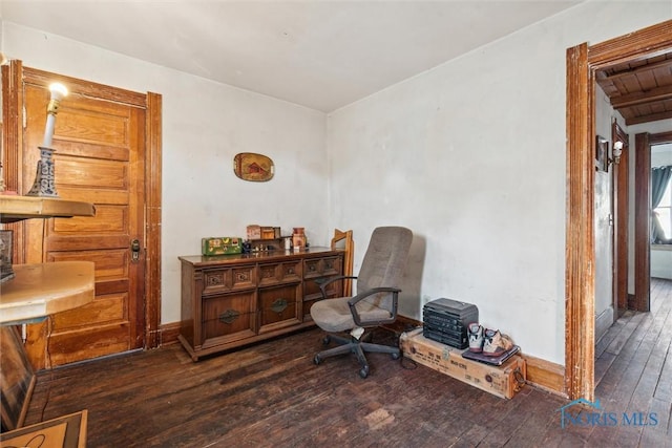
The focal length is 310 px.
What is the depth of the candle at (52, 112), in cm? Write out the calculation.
Edges: (58, 82), (51, 148)
Real span: about 23.5 cm
Span in pixels = sqrt((58 - 51)^2 + (148 - 82)^2) = 66 px
Distance from the camera = focal length * real span / span in pixels = 310 * 23.5 / 66 = 110.4 cm
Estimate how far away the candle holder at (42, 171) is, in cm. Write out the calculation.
Edges: (48, 147), (41, 197)
Real span: about 17.5 cm
Span in pixels = sqrt((48 - 41)^2 + (197 - 147)^2) = 50 px
Distance from the camera = focal length * real span / span in pixels = 310 * 17.5 / 50 = 108.5 cm
